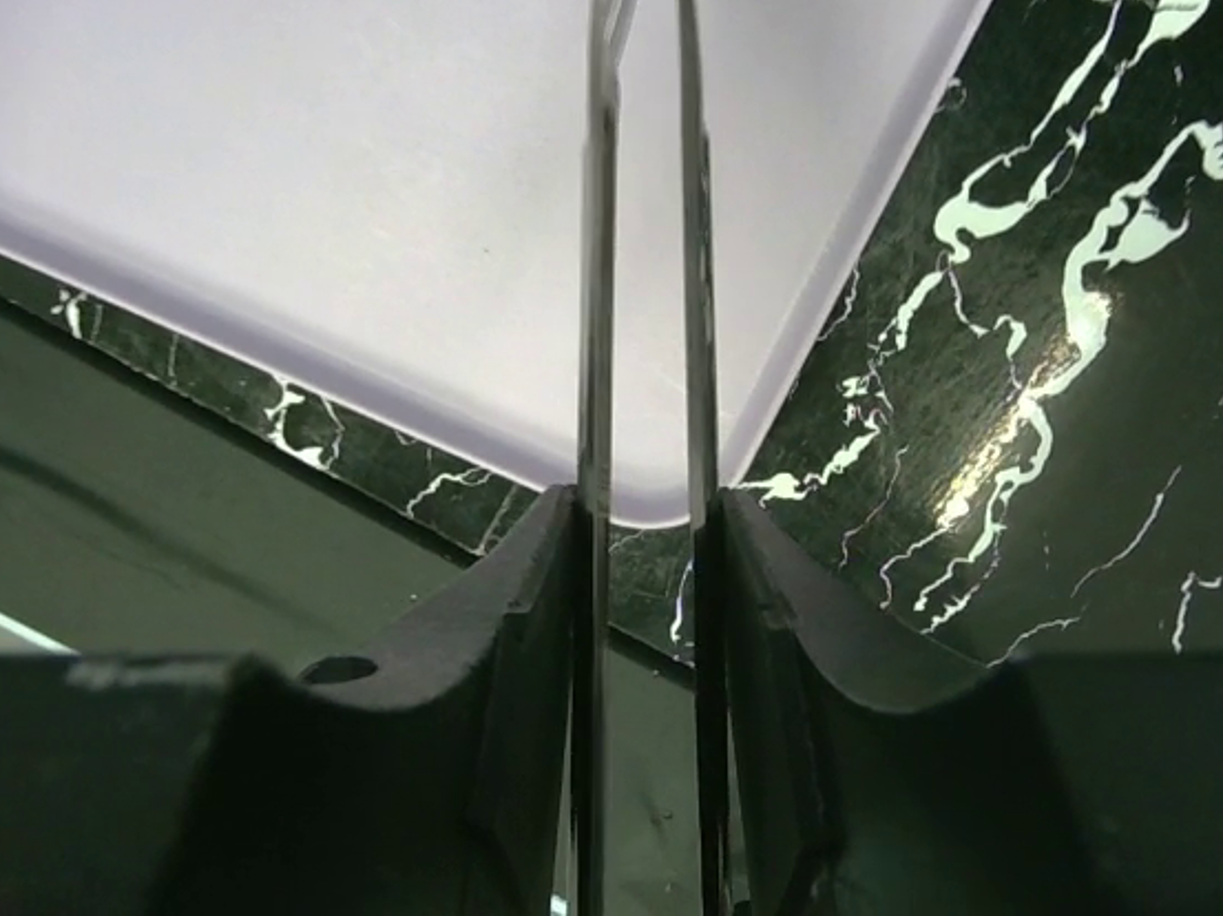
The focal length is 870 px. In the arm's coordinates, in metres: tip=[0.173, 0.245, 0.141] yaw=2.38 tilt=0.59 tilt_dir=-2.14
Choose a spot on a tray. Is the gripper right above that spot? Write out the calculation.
Tray: pixel (262, 98)
Spot straight below the gripper: (704, 341)
Offset right in the picture: about -0.133 m
Offset up in the picture: about 0.073 m
Picture right, in the arm's axes = (cos(yaw), sin(yaw)) = (cos(2.38), sin(2.38)) = (-0.724, 0.690)
Picture up, in the arm's axes = (-sin(yaw), cos(yaw)) = (-0.690, -0.724)
Move = offset right * picture right + offset up * picture up = -0.133 * (-0.724, 0.690) + 0.073 * (-0.690, -0.724) = (0.046, -0.145) m
Goal = tip + move = (0.173, 0.245) + (0.046, -0.145) = (0.219, 0.100) m
Distance to move = sqrt(0.046^2 + (-0.145)^2) = 0.152 m
Lined up (within 0.02 m)? 0.152 >= 0.02, so no
